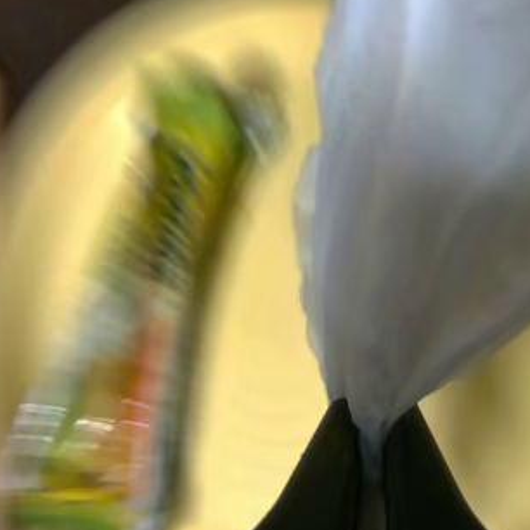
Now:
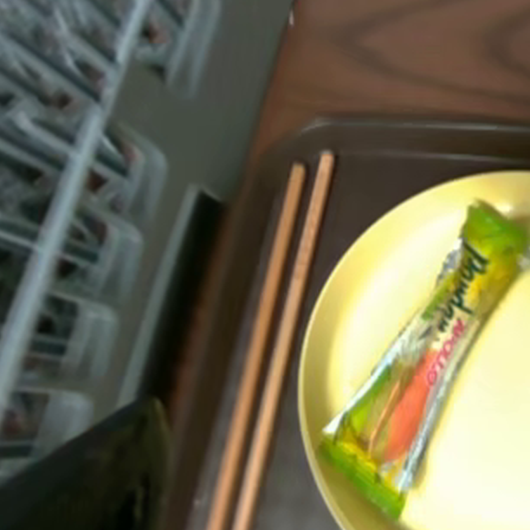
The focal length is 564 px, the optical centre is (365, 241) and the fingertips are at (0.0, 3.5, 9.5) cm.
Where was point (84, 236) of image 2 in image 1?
out of view
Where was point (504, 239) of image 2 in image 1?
[217, 117]
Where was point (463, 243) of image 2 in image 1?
[155, 140]
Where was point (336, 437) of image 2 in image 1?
[41, 489]
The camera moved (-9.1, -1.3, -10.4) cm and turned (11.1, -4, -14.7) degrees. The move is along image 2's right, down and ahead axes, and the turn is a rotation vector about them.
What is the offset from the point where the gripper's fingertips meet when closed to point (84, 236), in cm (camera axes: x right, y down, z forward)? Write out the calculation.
In image 1: out of view, so can't triangulate
Depth ≈ 24.8 cm
Right of the camera = (x - centre x) * depth / focal length = (84 - 365) * 24.8 / 564 = -12.4 cm
Down from the camera = (y - centre y) * depth / focal length = (236 - 241) * 24.8 / 564 = -0.2 cm
Offset = (right, down, depth) - fingertips = (-12.4, -0.2, 24.8) - (0.0, 3.5, 9.5) = (-12.4, -3.7, 15.3) cm
Between the fingers? no
